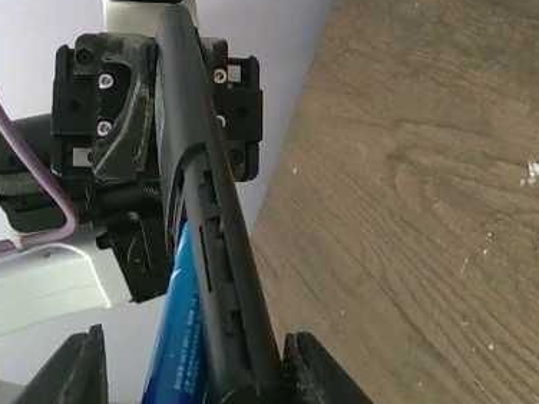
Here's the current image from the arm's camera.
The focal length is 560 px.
Distance the end effector must still advance to draw level with the spot at (204, 207) in centimetres? Round it. Number only.
Answer:
2
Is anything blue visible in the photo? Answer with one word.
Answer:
Yes
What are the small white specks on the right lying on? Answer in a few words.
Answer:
On the brown wood-grain surface.
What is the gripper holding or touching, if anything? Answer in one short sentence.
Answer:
A long black object with slots along its side reaches down to the gripper's fingers, though it isn't clear whether they are gripping it.
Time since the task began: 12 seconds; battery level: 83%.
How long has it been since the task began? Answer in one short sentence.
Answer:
It has been 12 seconds since the task began.
